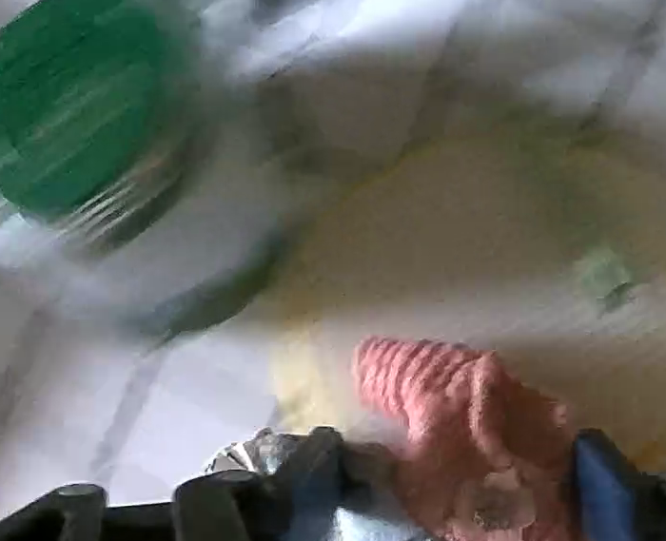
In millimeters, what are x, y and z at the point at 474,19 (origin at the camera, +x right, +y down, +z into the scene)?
(40, -74, 197)

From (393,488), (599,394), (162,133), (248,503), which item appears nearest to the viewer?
(248,503)

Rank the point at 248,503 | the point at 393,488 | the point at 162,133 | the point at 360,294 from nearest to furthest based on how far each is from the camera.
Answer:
the point at 248,503 → the point at 393,488 → the point at 162,133 → the point at 360,294

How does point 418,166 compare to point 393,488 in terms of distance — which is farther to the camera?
point 418,166

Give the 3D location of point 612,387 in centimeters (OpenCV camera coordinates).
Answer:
(7.1, 3.0, 17.0)

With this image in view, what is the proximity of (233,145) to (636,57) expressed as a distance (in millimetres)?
117

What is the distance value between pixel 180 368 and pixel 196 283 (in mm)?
48

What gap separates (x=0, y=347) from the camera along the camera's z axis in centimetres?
23.6

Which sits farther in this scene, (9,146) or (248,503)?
(9,146)

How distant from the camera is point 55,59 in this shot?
0.158 metres

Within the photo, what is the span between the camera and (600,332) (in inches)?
6.87

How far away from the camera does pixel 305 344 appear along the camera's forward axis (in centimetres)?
19.5

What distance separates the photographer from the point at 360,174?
0.211 metres

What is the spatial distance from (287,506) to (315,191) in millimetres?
119

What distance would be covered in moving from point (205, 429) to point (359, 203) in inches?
3.22

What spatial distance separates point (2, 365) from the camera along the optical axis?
0.769ft

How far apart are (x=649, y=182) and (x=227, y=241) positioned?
0.398ft

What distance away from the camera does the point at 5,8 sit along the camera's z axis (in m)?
0.267

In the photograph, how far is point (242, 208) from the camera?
0.561 ft

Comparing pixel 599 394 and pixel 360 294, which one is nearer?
pixel 599 394

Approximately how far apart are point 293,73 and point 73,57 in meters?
0.083

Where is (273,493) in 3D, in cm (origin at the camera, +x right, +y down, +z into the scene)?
(-0.9, 3.1, 9.5)

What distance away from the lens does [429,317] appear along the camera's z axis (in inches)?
7.36
